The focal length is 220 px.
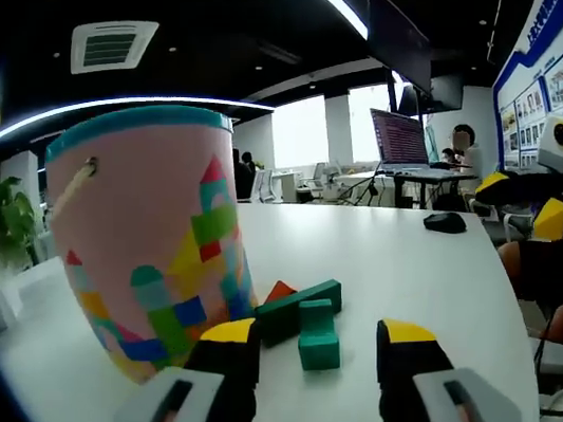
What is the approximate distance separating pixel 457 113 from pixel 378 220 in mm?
4230

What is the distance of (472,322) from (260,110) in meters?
6.495

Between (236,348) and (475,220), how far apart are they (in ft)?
1.975

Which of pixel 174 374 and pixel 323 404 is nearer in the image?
pixel 174 374

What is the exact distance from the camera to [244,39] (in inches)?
97.50

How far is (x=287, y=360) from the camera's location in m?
0.156

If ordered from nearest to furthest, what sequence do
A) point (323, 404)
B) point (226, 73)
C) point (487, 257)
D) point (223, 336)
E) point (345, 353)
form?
point (223, 336) → point (323, 404) → point (345, 353) → point (487, 257) → point (226, 73)

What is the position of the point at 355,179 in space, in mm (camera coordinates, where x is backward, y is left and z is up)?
(-2016, -697, 309)

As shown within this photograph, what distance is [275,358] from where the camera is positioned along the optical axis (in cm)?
16.0

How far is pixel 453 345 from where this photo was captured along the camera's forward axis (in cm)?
11.9

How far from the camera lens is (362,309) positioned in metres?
0.206

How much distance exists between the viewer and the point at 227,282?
0.160 metres

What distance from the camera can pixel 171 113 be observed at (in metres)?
0.115

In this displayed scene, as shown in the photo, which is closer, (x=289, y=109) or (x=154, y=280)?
(x=154, y=280)

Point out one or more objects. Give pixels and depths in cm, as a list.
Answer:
- pink bucket (145, 244): 11.1 cm
- long dark green block (296, 309): 19.2 cm
- black mouse (446, 222): 36.3 cm
- open laptop (398, 143): 76.4 cm
- white table (405, 275): 25.1 cm
- red wedge (280, 289): 22.6 cm

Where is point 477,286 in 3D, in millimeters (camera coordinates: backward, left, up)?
(-179, -237, -90)

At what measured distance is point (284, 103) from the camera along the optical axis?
5.419 m

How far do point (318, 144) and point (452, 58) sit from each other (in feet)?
11.696
